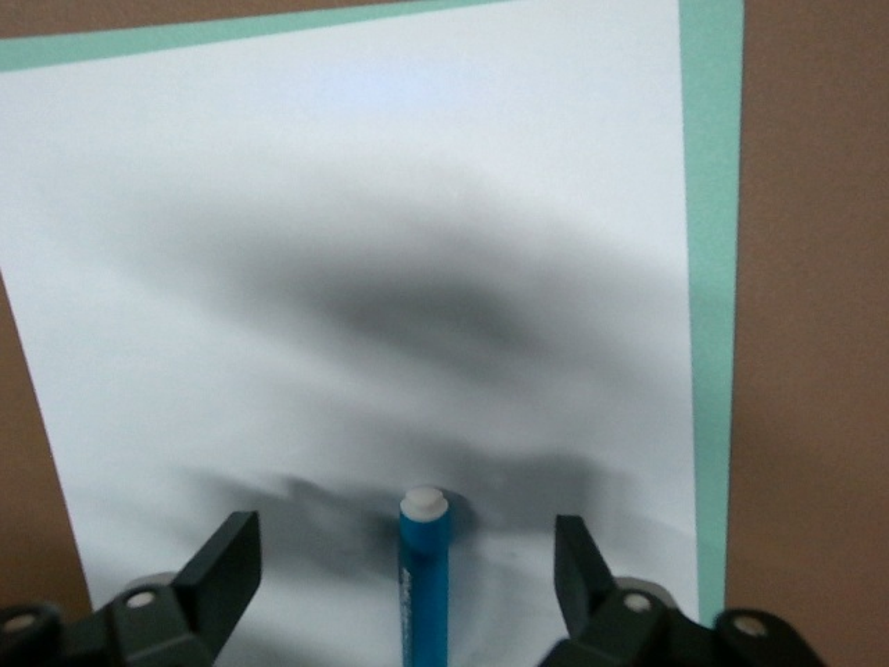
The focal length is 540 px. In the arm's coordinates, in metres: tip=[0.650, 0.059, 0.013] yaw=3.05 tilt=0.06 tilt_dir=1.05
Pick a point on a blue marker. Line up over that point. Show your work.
Blue marker: pixel (421, 584)
Going straight down, the gripper lands at: (413, 527)
Error right in the picture ≈ 0.002 m
Error up in the picture ≈ -0.020 m
Picture right, in the arm's axes = (cos(yaw), sin(yaw)) = (cos(3.05), sin(3.05)) = (-0.996, 0.091)
Picture up, in the arm's axes = (-sin(yaw), cos(yaw)) = (-0.091, -0.996)
Move = error right * picture right + error up * picture up = 0.002 * (-0.996, 0.091) + (-0.020) * (-0.091, -0.996) = (0.000, 0.020) m
Target = tip + move = (0.650, 0.059) + (0.000, 0.020) = (0.650, 0.079) m
Distance to move = sqrt(0.000^2 + 0.020^2) = 0.02000 m
Already lined up (within 0.02 m)? 0.02000 >= 0.02, so no
